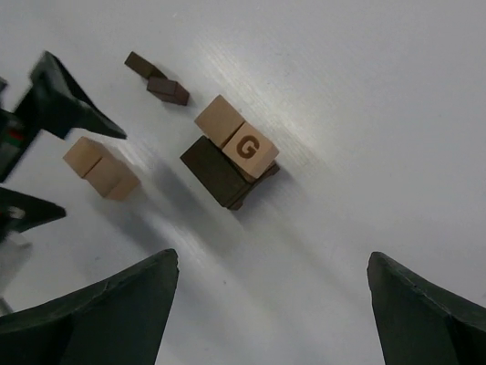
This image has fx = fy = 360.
Straight-line range from the fingertips to the light tan block near 252,151: 14 centimetres.
Depth-wise, along the approach, the dark block near 164,88 lies in front of the fingers by 22 centimetres.
Projected onto the approach axis, the distance from the fingertips to the plain tan cube near 219,120 comes to 15 centimetres.
To center on the dark block near 164,88, the arm must translate left.
